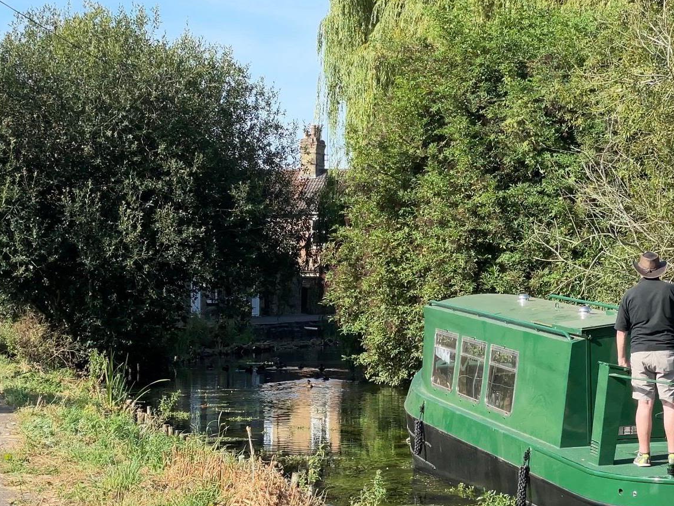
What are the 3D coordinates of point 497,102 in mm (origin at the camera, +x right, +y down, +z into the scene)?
(2857, -2678, 19728)

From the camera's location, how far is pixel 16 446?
36.8ft

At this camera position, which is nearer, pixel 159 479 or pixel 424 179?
pixel 159 479

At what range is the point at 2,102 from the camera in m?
22.6

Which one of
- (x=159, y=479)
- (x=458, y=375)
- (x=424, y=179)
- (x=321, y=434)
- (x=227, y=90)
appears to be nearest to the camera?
(x=159, y=479)

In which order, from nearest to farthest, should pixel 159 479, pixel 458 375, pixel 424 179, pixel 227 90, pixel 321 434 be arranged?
pixel 159 479 → pixel 458 375 → pixel 321 434 → pixel 424 179 → pixel 227 90

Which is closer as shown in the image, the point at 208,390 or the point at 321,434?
the point at 321,434

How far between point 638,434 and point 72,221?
15.3 metres

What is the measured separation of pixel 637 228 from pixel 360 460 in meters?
4.83

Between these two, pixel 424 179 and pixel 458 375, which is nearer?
pixel 458 375

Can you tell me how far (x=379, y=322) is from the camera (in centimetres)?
2136

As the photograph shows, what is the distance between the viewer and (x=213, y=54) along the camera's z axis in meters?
24.8

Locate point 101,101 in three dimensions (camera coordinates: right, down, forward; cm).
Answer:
(-473, -305, 2301)

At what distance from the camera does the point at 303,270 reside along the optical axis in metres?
28.9

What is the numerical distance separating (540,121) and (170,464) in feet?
36.2

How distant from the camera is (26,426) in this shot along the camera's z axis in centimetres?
1204

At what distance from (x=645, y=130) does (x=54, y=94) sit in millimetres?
13120

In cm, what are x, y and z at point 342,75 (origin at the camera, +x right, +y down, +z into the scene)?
(13, -403, 2545)

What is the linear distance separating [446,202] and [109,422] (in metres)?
9.51

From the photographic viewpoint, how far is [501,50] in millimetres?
19756

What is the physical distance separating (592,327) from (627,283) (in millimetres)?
4619

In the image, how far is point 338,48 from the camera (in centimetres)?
2598

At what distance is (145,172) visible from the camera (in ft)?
75.7
